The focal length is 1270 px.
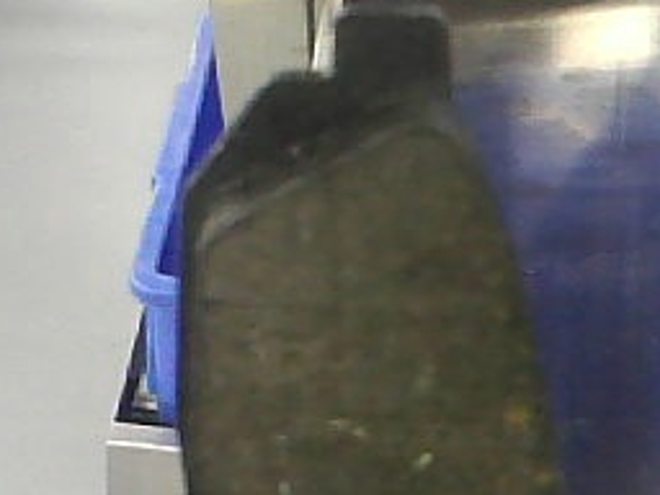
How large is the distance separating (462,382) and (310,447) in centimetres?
1.4

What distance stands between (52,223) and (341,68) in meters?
1.71

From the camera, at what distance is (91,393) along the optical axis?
5.065 feet

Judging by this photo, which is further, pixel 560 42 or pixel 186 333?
pixel 560 42

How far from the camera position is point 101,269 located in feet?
5.61

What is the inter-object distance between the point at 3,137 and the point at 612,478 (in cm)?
165.6

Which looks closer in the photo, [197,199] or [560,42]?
[197,199]

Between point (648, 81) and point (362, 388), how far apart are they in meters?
0.47

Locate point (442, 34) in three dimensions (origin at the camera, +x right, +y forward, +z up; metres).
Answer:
(0.011, 0.120, 0.020)

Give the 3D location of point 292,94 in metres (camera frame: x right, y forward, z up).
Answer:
(-0.003, 0.112, 0.013)

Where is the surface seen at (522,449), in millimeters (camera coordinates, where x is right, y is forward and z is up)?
(16, 105, -17)

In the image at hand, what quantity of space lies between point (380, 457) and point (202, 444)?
0.01m

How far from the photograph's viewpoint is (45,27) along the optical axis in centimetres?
213.6

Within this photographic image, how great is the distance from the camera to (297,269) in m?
0.11

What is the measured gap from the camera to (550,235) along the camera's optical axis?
0.47 meters

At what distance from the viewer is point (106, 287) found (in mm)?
1683

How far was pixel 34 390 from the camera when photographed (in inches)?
61.06

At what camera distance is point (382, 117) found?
106 mm

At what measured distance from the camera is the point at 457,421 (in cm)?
10.4
